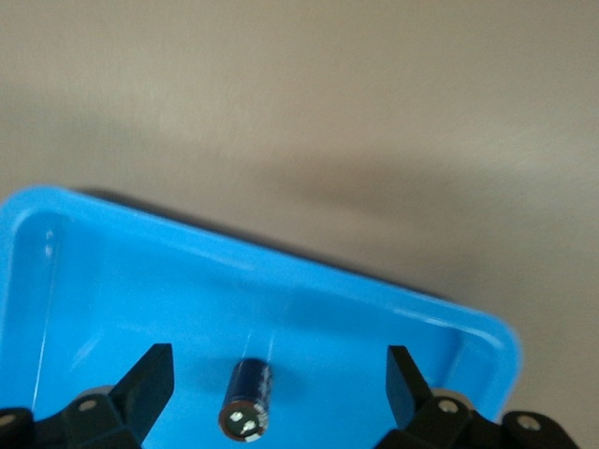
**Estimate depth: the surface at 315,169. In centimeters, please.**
23.5 cm

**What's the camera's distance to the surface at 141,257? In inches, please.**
9.6 in

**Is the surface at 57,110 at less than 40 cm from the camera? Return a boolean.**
true

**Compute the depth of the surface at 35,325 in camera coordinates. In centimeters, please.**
24.6 cm

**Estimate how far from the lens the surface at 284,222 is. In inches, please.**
9.5 in

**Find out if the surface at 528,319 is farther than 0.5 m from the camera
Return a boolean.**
false

